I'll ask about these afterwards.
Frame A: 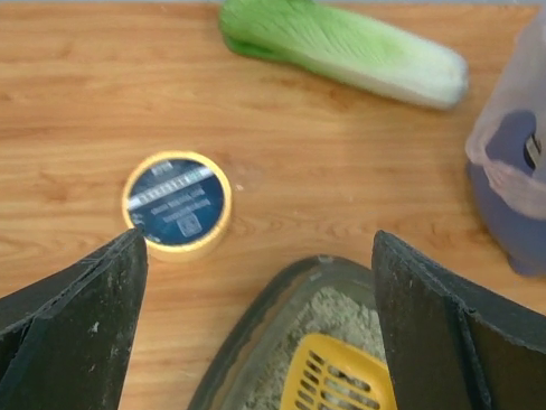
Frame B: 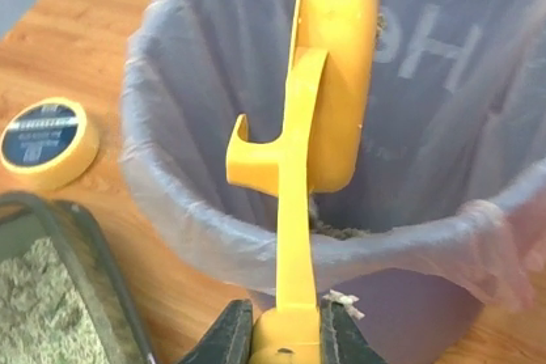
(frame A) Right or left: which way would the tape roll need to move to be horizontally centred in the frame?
right
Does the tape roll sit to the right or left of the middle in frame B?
left
